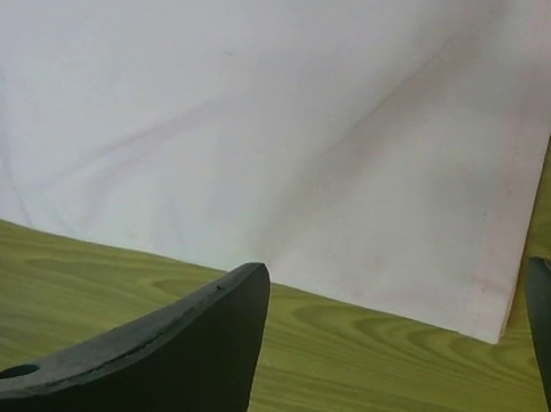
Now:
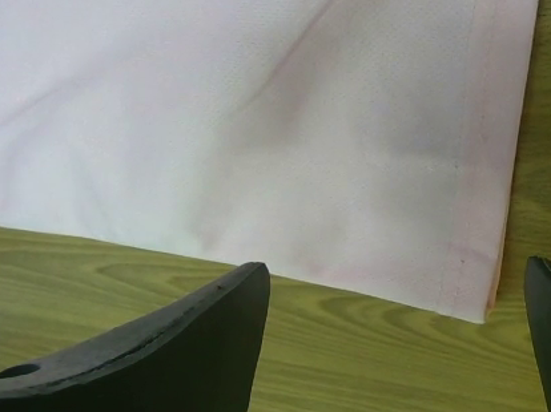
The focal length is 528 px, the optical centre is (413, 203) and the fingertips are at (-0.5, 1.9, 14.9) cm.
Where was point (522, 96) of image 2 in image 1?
[541, 164]
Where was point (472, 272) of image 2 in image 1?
[491, 300]
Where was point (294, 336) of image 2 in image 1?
[325, 352]
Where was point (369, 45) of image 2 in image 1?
[427, 120]
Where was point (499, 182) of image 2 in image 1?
[518, 229]
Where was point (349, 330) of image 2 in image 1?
[376, 348]
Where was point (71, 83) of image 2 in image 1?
[172, 125]
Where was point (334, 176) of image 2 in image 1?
[385, 217]
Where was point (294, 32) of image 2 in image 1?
[370, 104]
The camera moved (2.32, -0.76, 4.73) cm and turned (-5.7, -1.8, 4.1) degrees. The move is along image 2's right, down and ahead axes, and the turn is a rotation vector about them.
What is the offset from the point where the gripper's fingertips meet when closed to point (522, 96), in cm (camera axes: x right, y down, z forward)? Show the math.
Match in image 1: (541, 164)
Lens distortion: small
With the camera's turn undone = (541, 164) rotated by (5.7, 1.8, -4.1) degrees = (555, 100)
Parallax in x = 555 - 522 = 33 px
Pixels from centre = 555 - 413 = 142 px
Depth = (focal length * move right - pixels from centre * move ahead) / parallax = (528 * 2.32 - 142 * 4.73) / 33 = (1224.96 - 671.66) / 33 = 553.3 / 33 = 16.8 cm
Right of the camera = (x - centre x) * depth / focal length = (522 - 413) * 16.8 / 528 = 3.5 cm
Down from the camera = (y - centre y) * depth / focal length = (96 - 203) * 16.8 / 528 = -3.4 cm
From the fingertips = (right, down, depth) - fingertips = (3.5, -3.4, 16.8) - (-0.5, 1.9, 14.9) = (4.0, -5.3, 1.9) cm
Between the fingers? no
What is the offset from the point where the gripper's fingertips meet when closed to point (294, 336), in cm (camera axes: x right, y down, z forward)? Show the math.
Match in image 1: (325, 352)
Lens distortion: small
With the camera's turn undone = (325, 352) rotated by (5.7, 1.8, -4.1) degrees = (352, 301)
Parallax in x = 352 - 294 = 58 px
Pixels from centre = 352 - 413 = -61 px
Depth = (focal length * move right - pixels from centre * move ahead) / parallax = (528 * 2.32 - (-61) * 4.73) / 58 = (1224.96 - (-288.53)) / 58 = 1513.49 / 58 = 26.1 cm
Right of the camera = (x - centre x) * depth / focal length = (294 - 413) * 26.1 / 528 = -5.9 cm
Down from the camera = (y - centre y) * depth / focal length = (336 - 203) * 26.1 / 528 = 6.6 cm
From the fingertips = (right, down, depth) - fingertips = (-5.9, 6.6, 26.1) - (-0.5, 1.9, 14.9) = (-5.4, 4.7, 11.2) cm
Between the fingers? no
